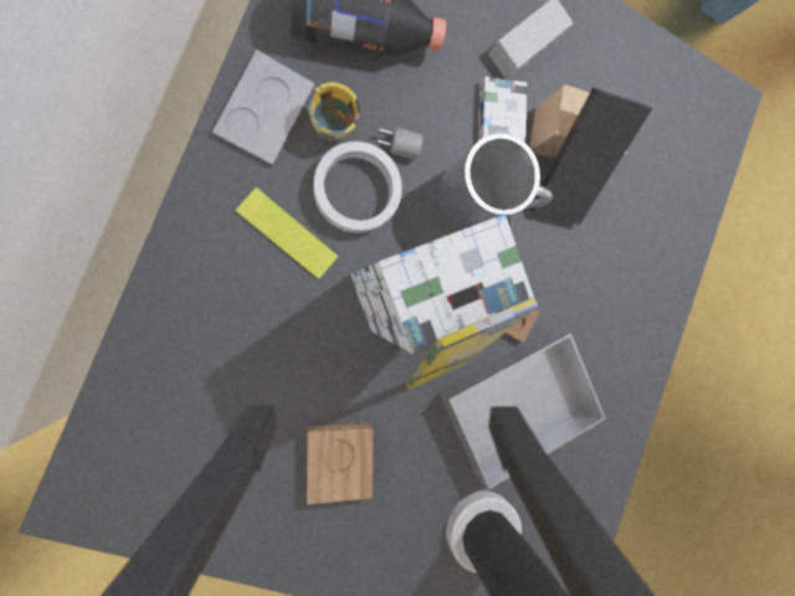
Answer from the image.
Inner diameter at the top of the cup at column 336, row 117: 46 millimetres
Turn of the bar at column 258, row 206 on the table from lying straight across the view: 40°
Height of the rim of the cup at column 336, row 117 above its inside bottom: 39 millimetres
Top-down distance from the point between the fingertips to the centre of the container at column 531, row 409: 248 millimetres
